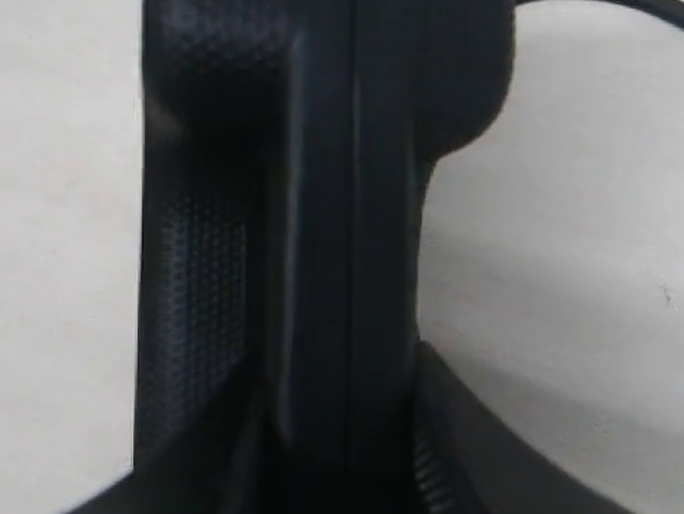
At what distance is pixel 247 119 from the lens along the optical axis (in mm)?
111

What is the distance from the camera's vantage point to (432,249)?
0.28 metres

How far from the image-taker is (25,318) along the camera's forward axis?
372 millimetres

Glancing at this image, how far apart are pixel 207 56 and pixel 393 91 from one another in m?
0.03

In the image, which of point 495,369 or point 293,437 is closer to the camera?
point 293,437

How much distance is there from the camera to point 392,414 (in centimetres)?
9.5

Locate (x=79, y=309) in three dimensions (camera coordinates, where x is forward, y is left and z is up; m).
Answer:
(0.357, 0.133, -0.027)

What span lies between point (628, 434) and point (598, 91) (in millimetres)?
122

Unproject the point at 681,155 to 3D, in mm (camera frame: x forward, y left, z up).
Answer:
(250, -117, 35)

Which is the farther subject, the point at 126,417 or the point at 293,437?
the point at 126,417

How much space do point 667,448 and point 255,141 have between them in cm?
19.9

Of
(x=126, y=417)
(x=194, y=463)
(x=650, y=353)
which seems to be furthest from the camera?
(x=126, y=417)

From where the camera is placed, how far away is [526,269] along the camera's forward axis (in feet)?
0.88

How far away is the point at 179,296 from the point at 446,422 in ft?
0.21

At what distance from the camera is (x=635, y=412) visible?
25.2 centimetres

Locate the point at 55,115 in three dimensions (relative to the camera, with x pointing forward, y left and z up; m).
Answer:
(0.375, 0.154, 0.076)

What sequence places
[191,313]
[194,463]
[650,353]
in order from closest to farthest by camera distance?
[194,463], [191,313], [650,353]

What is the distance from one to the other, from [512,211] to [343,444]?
193 mm

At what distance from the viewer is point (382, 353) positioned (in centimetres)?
9.9

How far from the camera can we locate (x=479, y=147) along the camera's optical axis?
279 mm

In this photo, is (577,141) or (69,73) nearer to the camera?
(577,141)

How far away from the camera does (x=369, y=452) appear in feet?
0.31
